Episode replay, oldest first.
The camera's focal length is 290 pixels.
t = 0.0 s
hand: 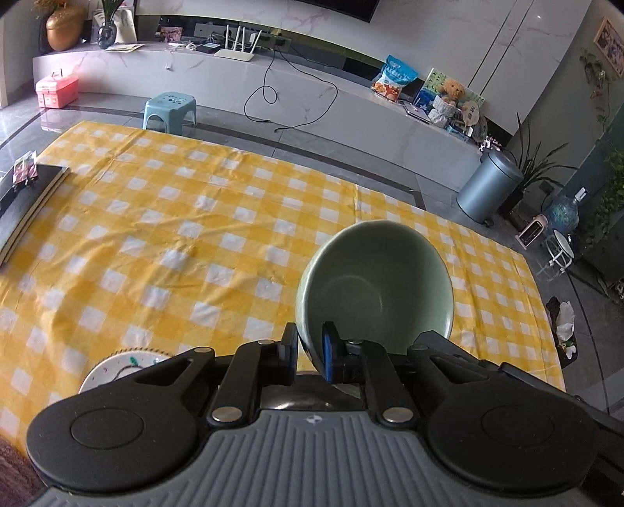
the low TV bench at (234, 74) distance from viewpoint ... 118.3 centimetres
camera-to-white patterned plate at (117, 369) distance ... 21.5 centimetres
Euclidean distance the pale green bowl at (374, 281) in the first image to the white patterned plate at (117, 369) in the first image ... 24.3 centimetres
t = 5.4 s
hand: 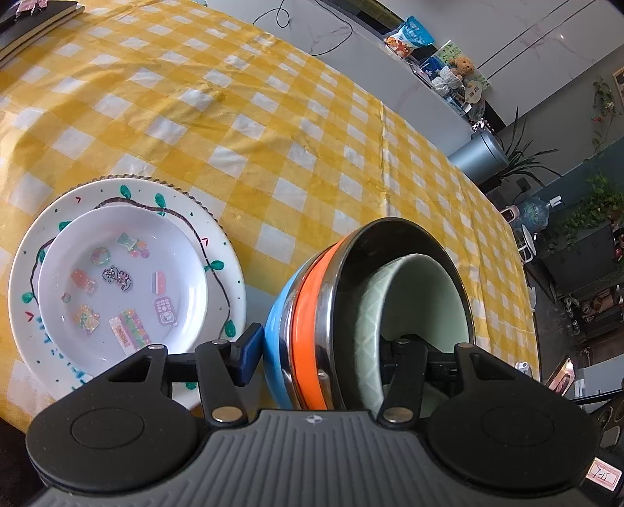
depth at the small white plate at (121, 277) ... 13.1 centimetres
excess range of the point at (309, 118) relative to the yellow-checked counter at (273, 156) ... 6.0 centimetres
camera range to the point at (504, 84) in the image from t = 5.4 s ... 124.4 centimetres
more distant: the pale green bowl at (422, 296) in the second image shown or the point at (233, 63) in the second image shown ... the point at (233, 63) in the second image shown
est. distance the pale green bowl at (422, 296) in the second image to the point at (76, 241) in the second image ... 20.0 centimetres
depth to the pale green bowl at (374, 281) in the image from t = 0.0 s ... 18.0 centimetres
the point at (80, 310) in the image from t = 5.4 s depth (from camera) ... 11.2 centimetres
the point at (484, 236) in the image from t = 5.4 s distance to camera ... 48.8 centimetres
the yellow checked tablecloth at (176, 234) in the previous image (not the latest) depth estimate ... 34.8 centimetres
